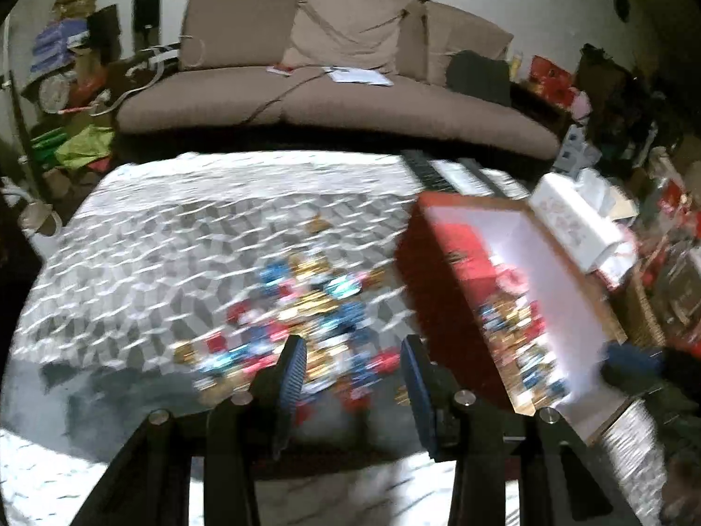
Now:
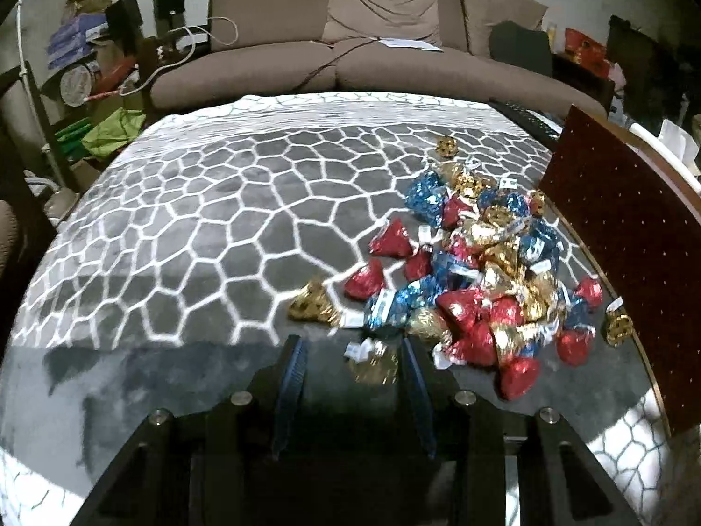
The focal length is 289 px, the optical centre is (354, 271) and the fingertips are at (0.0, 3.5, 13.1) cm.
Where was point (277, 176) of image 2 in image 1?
[183, 252]
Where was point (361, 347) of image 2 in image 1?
[202, 382]
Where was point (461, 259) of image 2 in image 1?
[270, 333]
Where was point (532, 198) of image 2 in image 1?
[371, 273]
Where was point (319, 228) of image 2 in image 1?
[198, 301]
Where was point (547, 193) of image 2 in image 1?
[397, 264]
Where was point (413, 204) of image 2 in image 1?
[264, 283]
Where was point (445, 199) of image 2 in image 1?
[286, 280]
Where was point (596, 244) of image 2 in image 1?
[423, 312]
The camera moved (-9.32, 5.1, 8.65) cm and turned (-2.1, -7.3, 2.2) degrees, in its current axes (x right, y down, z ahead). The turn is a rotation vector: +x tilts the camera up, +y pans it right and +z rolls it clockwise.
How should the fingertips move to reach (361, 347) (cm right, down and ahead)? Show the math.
Same point in image 1: (202, 382)
Lens distortion: too large to triangulate
Depth by eye ≈ 11.8 cm
Right of the camera = (x - centre x) × depth / focal length = (361 - 354) × 11.8 / 289 = 0.3 cm
Down from the camera = (y - centre y) × depth / focal length = (347 - 271) × 11.8 / 289 = 3.1 cm
From the fingertips = (right, down, depth) - fingertips = (0.3, 3.1, 11.8) - (0.0, 3.5, 13.1) = (0.3, -0.4, -1.3) cm
Between the fingers? yes
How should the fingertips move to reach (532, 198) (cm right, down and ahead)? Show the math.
Same point in image 1: (371, 273)
Lens distortion: too large to triangulate
Depth by eye ≈ 19.6 cm
Right of the camera ≈ 14.3 cm
Down from the camera ≈ -5.9 cm
From the fingertips = (right, down, depth) - fingertips = (14.3, -5.9, 19.6) - (0.0, 3.5, 13.1) = (14.3, -9.4, 6.5) cm
Between the fingers? no
